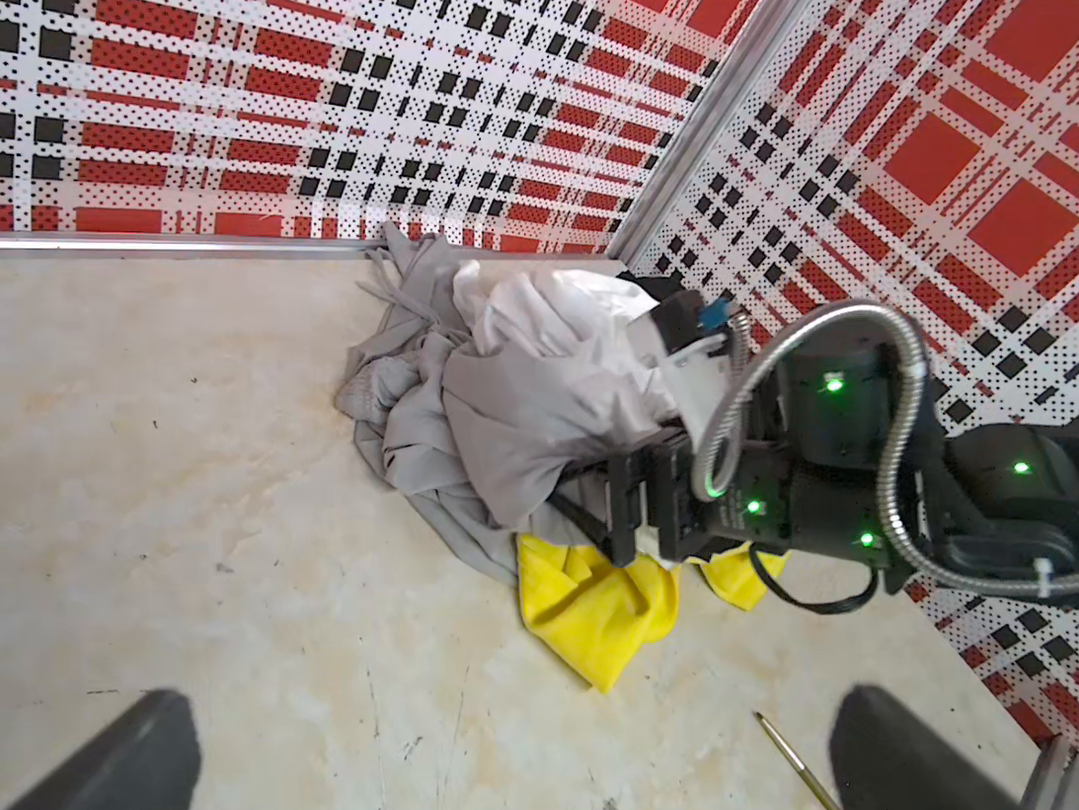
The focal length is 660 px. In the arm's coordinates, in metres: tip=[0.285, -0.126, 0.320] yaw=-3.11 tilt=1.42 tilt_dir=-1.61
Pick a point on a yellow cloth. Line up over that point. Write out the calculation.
Yellow cloth: at (594, 607)
Going straight down, the gripper lands: below the image
Gap right in the image ≈ 0.193 m
Gap up in the image ≈ 0.239 m
Image right, in the arm's axes = (cos(yaw), sin(yaw)) = (cos(-3.11), sin(-3.11)) = (-1.000, -0.032)
Image up, in the arm's axes = (-sin(yaw), cos(yaw)) = (0.032, -1.000)
Move = gap right × image right + gap up × image up = 0.193 × (-1.000, -0.032) + 0.239 × (0.032, -1.000) = (-0.185, -0.245) m
New position = tip + move = (0.285, -0.126) + (-0.185, -0.245) = (0.100, -0.371) m
Length of the move = √((-0.185)² + (-0.245)²) = 0.307 m
Lined up before the move (within 0.02 m)? 0.307 ≥ 0.02, so no
